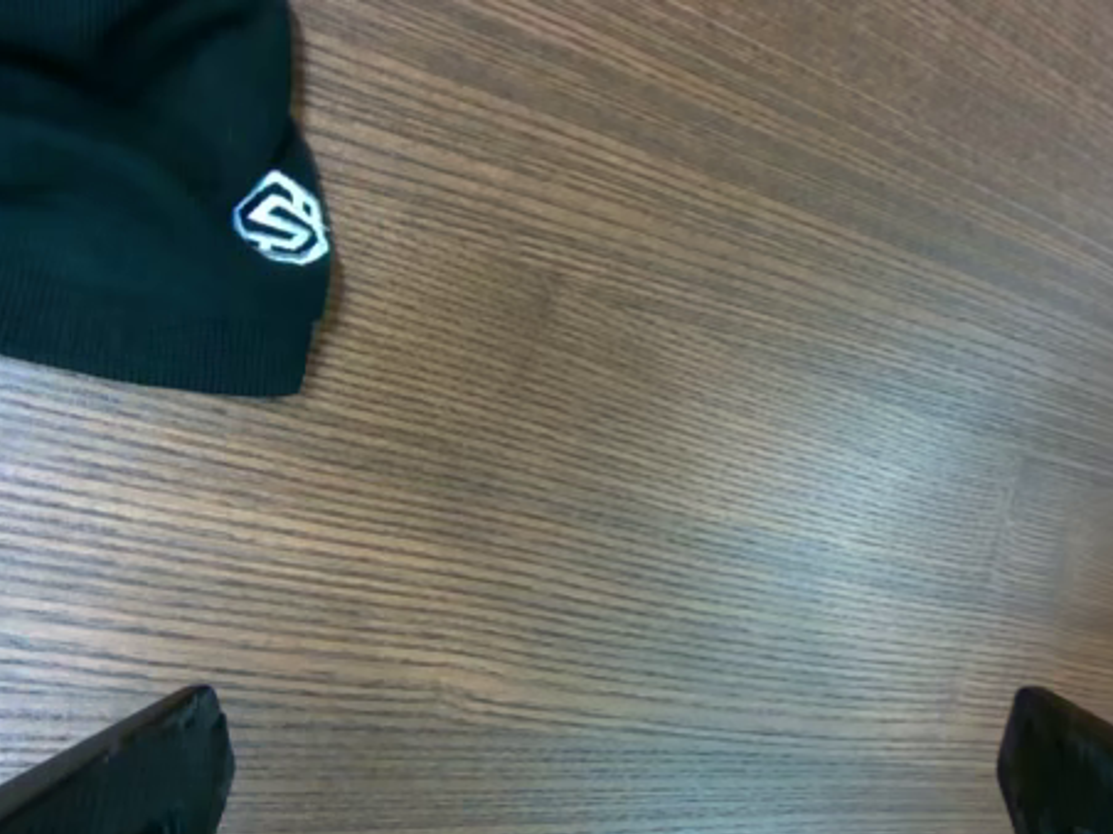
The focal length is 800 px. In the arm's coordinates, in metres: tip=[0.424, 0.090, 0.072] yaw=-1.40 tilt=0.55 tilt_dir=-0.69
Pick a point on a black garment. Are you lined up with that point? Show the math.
Black garment: at (75, 230)
Where the gripper would land: (450, 559)
Offset right in the image ≈ -0.063 m
Offset up in the image ≈ 0.064 m
Image right, in the arm's axes = (cos(yaw), sin(yaw)) = (cos(-1.40), sin(-1.40)) = (0.170, -0.985)
Image up, in the arm's axes = (-sin(yaw), cos(yaw)) = (0.985, 0.170)
Move = offset right × image right + offset up × image up = -0.063 × (0.170, -0.985) + 0.064 × (0.985, 0.170) = (0.052, 0.073) m
Goal = tip + move = (0.424, 0.090) + (0.052, 0.073) = (0.476, 0.163) m
Distance to move = √(0.052² + 0.073²) = 0.090 m
Lined up (within 0.02 m)? 0.090 ≥ 0.02, so no
